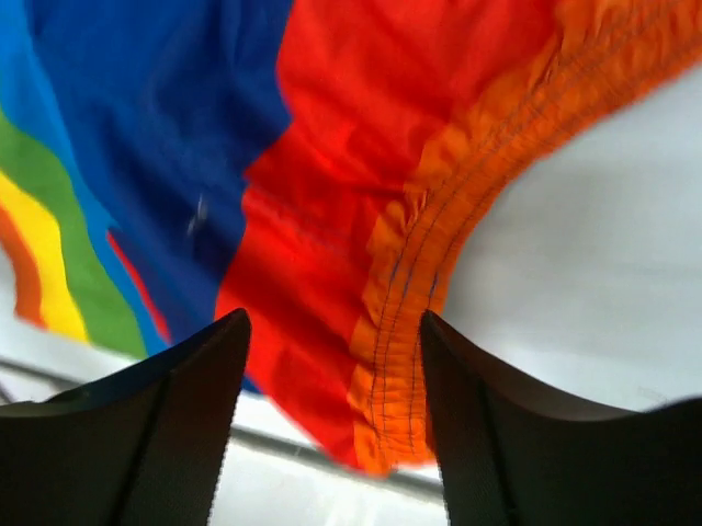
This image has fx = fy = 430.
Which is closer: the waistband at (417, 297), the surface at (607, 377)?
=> the waistband at (417, 297)
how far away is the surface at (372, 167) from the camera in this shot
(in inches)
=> 7.5in
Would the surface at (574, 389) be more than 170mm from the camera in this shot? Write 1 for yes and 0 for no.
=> 1
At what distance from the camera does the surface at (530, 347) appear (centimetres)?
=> 24.3cm
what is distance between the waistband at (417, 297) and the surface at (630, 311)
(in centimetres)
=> 10.5cm
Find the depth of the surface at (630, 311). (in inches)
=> 8.1in
